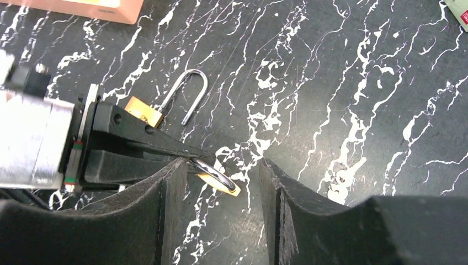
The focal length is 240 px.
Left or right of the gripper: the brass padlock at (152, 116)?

left

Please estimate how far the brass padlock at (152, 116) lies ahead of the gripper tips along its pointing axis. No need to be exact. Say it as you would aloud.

six inches

